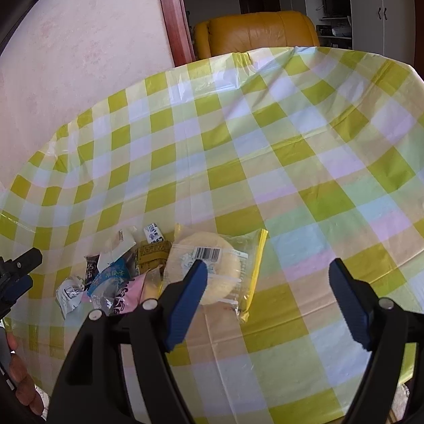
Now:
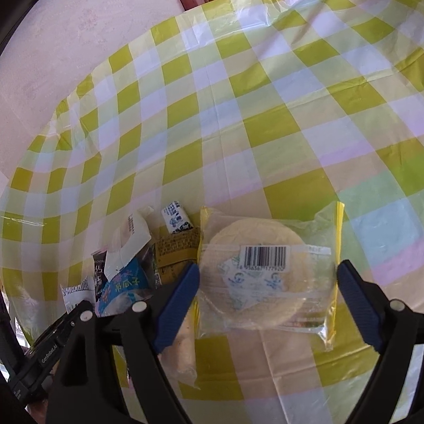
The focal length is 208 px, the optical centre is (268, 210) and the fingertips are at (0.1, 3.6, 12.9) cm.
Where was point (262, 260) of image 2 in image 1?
[205, 255]
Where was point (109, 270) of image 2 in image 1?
[102, 264]
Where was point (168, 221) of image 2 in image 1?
[148, 235]
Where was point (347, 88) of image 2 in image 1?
[287, 145]
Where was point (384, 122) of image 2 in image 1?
[310, 170]
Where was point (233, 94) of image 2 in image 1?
[202, 148]
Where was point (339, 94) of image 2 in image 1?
[279, 150]
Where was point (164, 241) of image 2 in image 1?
[144, 246]
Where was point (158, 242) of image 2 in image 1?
[140, 247]
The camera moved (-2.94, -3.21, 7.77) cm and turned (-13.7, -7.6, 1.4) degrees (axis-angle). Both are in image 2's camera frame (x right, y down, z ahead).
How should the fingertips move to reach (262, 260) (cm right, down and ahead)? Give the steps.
In image 1: (205, 255)
Lens distortion: small
Without the rotation = (205, 255) rotated by (13.7, 7.6, -1.4) degrees = (236, 205)
Disparity in y = 205 − 260 = -55 px
Pixels from centre = 205 − 210 = -5 px
Depth = (focal length × move down − pixels from centre × move ahead) / disparity = (208 × (-3.21) − (-5) × 7.77) / (-55) = (-667.68 − (-38.85)) / (-55) = -628.83 / (-55) = 11.4 cm
Right of the camera = (x − centre x) × depth / focal length = (262 − 268) × 11.4 / 208 = -0.3 cm
Down from the camera = (y − centre y) × depth / focal length = (260 − 210) × 11.4 / 208 = 2.7 cm
From the fingertips = (right, down, depth) − fingertips = (-0.3, 2.7, 11.4) − (0.1, 3.6, 12.9) = (-0.4, -0.9, -1.5) cm
Between the fingers? maybe
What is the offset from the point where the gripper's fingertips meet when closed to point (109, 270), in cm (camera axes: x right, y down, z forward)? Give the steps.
In image 1: (102, 264)
Lens distortion: too large to triangulate
Depth by eye ≈ 13.9 cm
Right of the camera ≈ -14.1 cm
Down from the camera ≈ 5.4 cm
From the fingertips = (right, down, depth) − fingertips = (-14.1, 5.4, 13.9) − (0.1, 3.6, 12.9) = (-14.2, 1.8, 1.0) cm
Between the fingers? no
